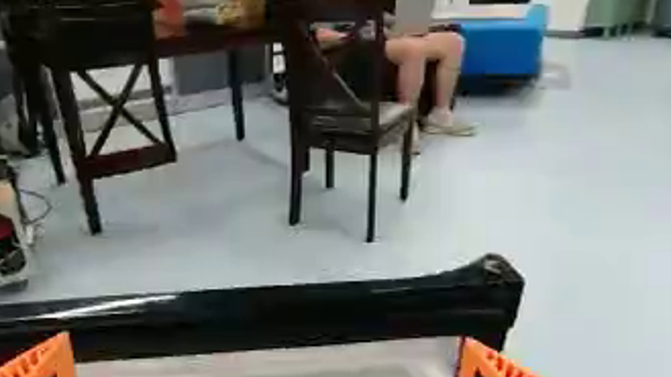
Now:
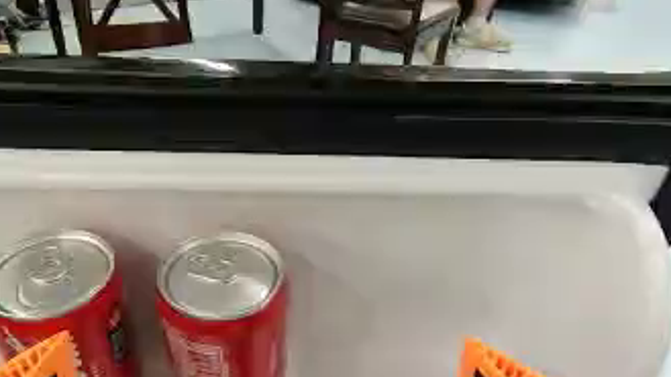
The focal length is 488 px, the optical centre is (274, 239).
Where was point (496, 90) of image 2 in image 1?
[322, 302]
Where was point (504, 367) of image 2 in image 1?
on the gripper
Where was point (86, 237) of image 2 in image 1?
out of view
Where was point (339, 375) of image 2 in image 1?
out of view
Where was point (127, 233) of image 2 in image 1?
out of view
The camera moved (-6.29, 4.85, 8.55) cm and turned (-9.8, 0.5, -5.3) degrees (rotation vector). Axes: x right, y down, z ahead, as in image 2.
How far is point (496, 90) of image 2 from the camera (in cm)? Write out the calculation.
Match in image 1: (322, 302)
Lens distortion: small
Corrected for the turn = (322, 302) rotated by (9.8, -0.5, 5.3) degrees = (315, 222)
Disparity in x = 315 - 496 = -181 px
Pixels from centre = 315 - 274 = 41 px
Depth = (focal length * move right - pixels from centre * move ahead) / disparity = (488 * (-6.29) - 41 * 8.55) / (-181) = (-3069.52 - 350.55) / (-181) = -3420.07 / (-181) = 18.9 cm
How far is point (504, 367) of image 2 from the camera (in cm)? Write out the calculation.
Match in image 1: it moves with the camera, so can't triangulate
Estimated depth ~ 15.7 cm
